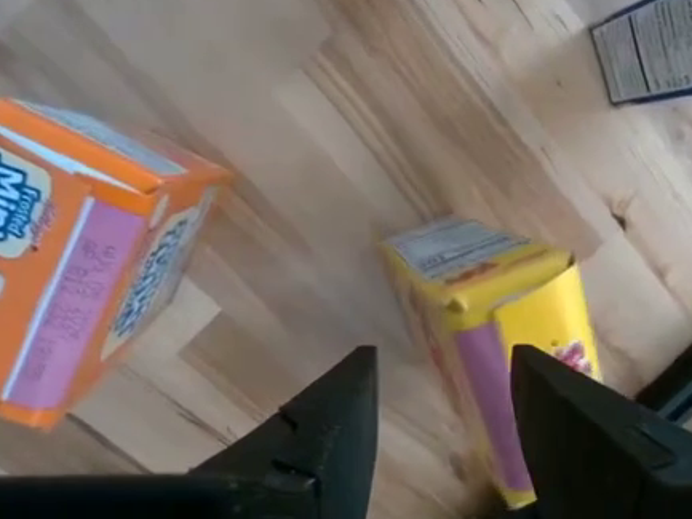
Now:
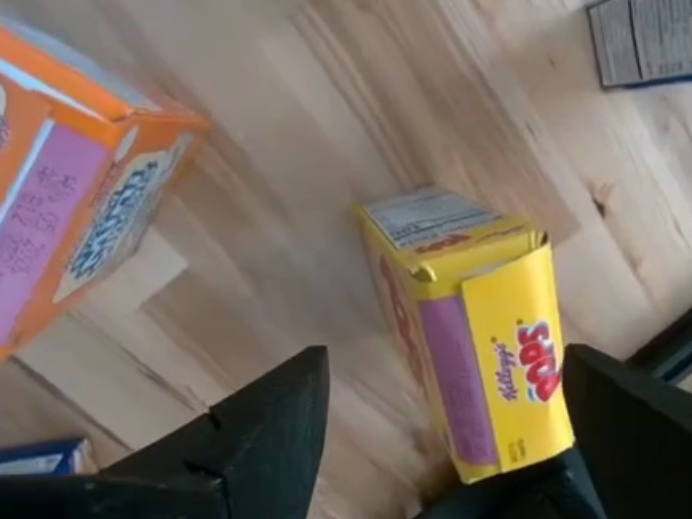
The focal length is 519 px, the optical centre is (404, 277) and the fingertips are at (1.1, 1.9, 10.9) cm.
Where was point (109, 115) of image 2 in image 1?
[143, 188]
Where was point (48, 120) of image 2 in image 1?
[89, 198]
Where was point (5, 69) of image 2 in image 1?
[50, 156]
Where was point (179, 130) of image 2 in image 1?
[205, 185]
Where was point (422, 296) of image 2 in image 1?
[456, 326]
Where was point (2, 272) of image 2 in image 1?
[54, 339]
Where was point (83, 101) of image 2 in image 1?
[119, 177]
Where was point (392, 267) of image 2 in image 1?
[423, 299]
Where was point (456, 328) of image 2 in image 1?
[491, 355]
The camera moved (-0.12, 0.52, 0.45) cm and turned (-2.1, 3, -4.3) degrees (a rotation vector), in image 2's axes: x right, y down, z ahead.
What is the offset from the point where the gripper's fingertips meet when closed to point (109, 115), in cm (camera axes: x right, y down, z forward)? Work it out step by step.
In image 1: (143, 188)
Lens distortion: small
Corrected for the turn = (143, 188) rotated by (2.1, -3, 4.3) degrees = (114, 144)
Disparity in y = 144 - 115 = 29 px
Pixels from centre = 144 - 277 = -133 px
Depth = (focal length * move down - pixels from centre * move ahead) / disparity = (519 * 0.52 - (-133) * 0.45) / 29 = (269.88 - (-59.85)) / 29 = 329.73 / 29 = 11.4 cm
Right of the camera = (x - centre x) * depth / focal length = (109 - 404) * 11.4 / 519 = -6.5 cm
Down from the camera = (y - centre y) * depth / focal length = (115 - 277) * 11.4 / 519 = -3.6 cm
Offset = (right, down, depth) - fingertips = (-6.5, -3.6, 11.4) - (1.1, 1.9, 10.9) = (-7.6, -5.5, 0.5) cm
If I closed now, would that point be between the fingertips? no
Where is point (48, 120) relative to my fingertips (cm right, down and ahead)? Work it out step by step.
In image 1: (89, 198)
Lens distortion: small
Corrected for the turn = (89, 198) rotated by (2.1, -3, 4.3) degrees = (56, 150)
Disparity in y = 150 - 120 = 30 px
Pixels from centre = 150 - 277 = -127 px
Depth = (focal length * move down - pixels from centre * move ahead) / disparity = (519 * 0.52 - (-127) * 0.45) / 30 = (269.88 - (-57.15)) / 30 = 327.03 / 30 = 10.9 cm
Right of the camera = (x - centre x) * depth / focal length = (48 - 404) * 10.9 / 519 = -7.5 cm
Down from the camera = (y - centre y) * depth / focal length = (120 - 277) * 10.9 / 519 = -3.3 cm
Offset = (right, down, depth) - fingertips = (-7.5, -3.3, 10.9) - (1.1, 1.9, 10.9) = (-8.6, -5.2, 0.0) cm
If I closed now, would that point be between the fingertips? no
